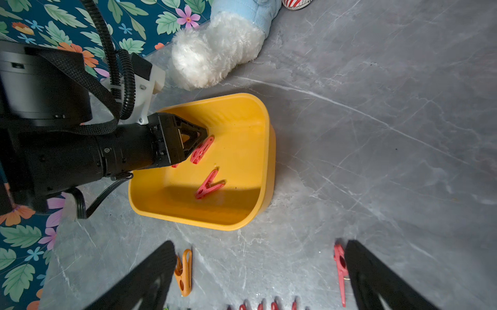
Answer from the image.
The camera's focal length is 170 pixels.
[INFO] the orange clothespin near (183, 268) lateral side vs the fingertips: left
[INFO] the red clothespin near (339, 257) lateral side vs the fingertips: right
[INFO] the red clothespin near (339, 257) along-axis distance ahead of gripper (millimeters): 63
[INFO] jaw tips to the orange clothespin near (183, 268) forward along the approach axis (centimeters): 10
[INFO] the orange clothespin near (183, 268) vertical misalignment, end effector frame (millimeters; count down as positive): 183
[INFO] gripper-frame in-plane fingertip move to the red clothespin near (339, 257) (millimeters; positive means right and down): [94, 98]
